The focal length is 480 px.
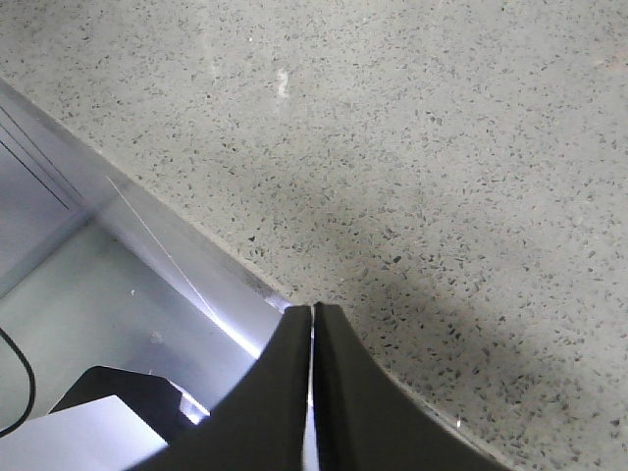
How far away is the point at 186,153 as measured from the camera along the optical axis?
245 mm

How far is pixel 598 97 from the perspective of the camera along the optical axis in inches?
9.81

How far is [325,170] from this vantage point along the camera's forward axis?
23.7 cm

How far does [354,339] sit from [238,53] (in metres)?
0.223

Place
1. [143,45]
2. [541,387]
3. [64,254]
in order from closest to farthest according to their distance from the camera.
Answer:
[541,387]
[143,45]
[64,254]

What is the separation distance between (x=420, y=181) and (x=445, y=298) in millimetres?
59

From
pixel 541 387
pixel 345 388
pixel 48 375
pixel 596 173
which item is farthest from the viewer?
pixel 48 375

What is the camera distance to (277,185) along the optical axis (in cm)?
23.4

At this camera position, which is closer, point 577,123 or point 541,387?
point 541,387

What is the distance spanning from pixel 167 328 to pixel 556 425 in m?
0.916

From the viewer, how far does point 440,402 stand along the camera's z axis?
184mm

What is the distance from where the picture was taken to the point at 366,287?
0.679ft

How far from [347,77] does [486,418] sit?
0.180m

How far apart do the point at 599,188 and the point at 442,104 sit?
84mm

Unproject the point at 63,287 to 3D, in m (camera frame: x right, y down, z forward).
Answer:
(-0.551, 0.142, 1.084)

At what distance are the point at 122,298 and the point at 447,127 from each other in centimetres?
96.5

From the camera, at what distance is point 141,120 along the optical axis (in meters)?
0.257

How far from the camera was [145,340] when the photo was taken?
1010mm

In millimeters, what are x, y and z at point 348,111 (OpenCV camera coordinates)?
(20, -59, 254)

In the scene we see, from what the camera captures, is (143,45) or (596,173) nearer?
(596,173)

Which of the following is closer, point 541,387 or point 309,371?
point 309,371

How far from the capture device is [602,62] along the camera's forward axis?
0.260m

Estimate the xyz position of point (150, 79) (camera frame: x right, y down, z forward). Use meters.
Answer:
(-0.089, -0.080, 0.270)
